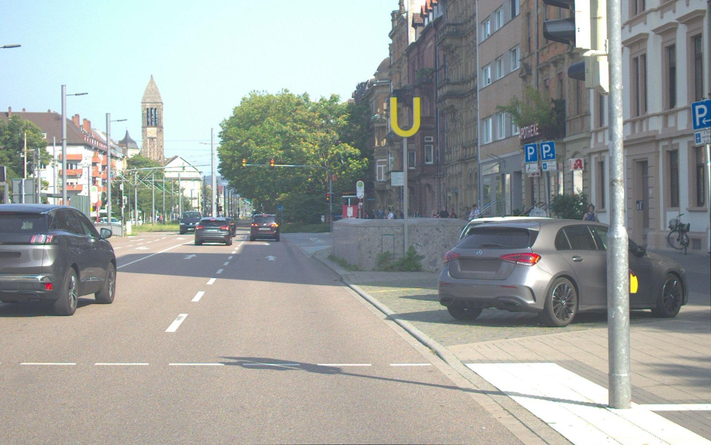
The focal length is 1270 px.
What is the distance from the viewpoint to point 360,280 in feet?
95.1

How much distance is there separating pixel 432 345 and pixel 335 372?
2.82 meters

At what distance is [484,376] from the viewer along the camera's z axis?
38.7 ft

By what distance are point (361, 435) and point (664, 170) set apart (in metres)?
36.9

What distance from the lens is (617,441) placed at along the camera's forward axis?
829 centimetres

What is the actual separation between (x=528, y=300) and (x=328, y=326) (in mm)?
2729

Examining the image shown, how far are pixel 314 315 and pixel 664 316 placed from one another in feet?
17.1

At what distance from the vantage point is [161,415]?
9.20 metres

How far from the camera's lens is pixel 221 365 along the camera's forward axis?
1249 cm

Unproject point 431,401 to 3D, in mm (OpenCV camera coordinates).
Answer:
(628, 1458, 10136)

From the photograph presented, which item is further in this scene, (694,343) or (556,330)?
(556,330)

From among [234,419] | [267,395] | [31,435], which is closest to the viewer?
[31,435]

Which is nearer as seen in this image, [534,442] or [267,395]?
[534,442]

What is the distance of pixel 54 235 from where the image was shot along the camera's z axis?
17.2m

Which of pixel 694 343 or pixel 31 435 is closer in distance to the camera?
pixel 31 435

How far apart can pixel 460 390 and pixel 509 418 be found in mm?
1714

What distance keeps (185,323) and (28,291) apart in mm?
2122

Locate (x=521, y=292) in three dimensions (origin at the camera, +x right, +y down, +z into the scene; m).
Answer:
(2.16, 0.94, 16.29)

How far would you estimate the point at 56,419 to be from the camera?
29.7 ft

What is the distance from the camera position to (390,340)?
15094mm

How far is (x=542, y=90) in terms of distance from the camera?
5624 cm

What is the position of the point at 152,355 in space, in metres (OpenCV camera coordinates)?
(-2.08, 1.41, 13.12)

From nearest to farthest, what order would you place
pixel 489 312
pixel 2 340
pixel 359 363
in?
pixel 359 363 → pixel 2 340 → pixel 489 312
